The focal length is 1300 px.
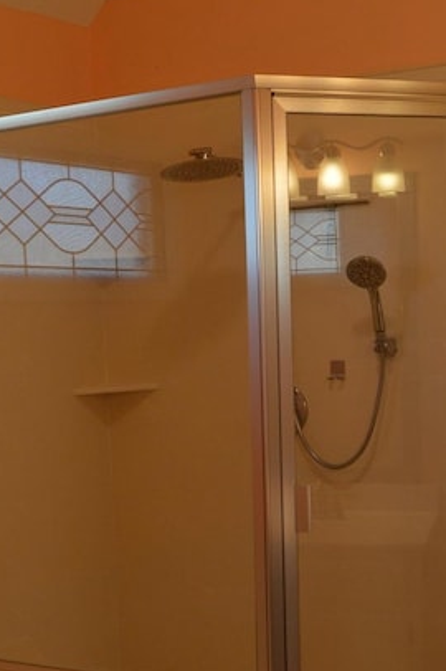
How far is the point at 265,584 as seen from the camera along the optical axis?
2713mm

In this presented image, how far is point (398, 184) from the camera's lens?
2942 millimetres

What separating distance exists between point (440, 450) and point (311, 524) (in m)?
0.39

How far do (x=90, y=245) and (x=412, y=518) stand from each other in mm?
1038

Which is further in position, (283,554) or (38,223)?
(38,223)

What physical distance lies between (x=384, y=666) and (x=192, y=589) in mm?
484

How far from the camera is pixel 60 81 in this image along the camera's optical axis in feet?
13.0

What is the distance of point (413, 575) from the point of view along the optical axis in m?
3.02

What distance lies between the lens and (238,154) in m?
2.78

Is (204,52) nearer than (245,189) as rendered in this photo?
No

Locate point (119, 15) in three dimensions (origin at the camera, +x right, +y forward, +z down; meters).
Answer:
(-0.32, 4.04, -0.97)

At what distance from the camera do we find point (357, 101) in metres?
2.81

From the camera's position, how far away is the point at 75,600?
328cm

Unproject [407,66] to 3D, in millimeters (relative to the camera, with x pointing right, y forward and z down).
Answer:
(485, 3602, -708)

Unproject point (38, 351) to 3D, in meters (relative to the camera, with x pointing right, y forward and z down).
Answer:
(-0.48, 3.34, 0.04)

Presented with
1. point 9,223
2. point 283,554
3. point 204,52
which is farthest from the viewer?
point 204,52

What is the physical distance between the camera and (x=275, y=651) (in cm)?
270

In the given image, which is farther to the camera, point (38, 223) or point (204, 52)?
point (204, 52)

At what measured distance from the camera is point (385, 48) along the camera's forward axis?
3626 millimetres

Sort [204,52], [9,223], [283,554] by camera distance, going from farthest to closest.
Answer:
1. [204,52]
2. [9,223]
3. [283,554]

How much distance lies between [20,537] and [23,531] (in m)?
0.02

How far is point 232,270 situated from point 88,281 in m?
0.55

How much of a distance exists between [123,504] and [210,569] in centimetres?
47
